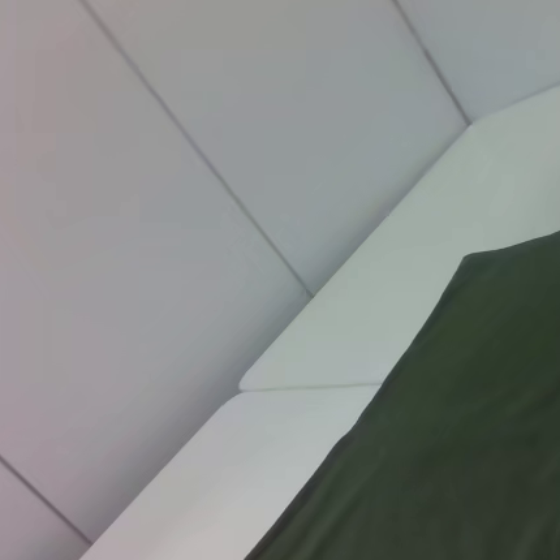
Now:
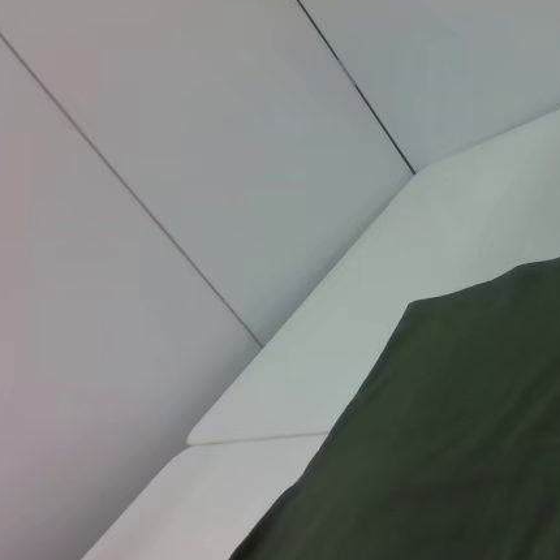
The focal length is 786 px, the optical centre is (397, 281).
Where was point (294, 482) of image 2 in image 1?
[348, 431]
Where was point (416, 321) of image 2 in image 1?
[470, 274]
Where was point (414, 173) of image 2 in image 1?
[469, 124]
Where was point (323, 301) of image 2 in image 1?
[375, 252]
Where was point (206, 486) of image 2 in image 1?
[259, 431]
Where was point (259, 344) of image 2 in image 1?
[309, 294]
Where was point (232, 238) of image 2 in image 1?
[285, 187]
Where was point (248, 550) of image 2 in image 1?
[301, 495]
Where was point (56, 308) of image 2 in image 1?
[113, 251]
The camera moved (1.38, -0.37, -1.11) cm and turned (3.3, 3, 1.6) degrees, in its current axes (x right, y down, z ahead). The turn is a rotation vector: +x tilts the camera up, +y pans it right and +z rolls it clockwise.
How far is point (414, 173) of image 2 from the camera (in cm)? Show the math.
In image 1: (469, 124)
Lens distortion: small
Without the rotation = (469, 124) rotated by (-3.3, -3, -1.6) degrees = (423, 170)
Shift in x = 423 − 414 = 9 px, too small to triangulate
Depth ≈ 123.4 cm
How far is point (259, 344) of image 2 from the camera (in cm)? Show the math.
In image 1: (309, 294)
Lens distortion: small
Without the rotation = (309, 294) rotated by (-3.3, -3, -1.6) degrees = (268, 343)
Shift in x = 268 − 259 = 9 px, too small to triangulate
Depth ≈ 102.8 cm
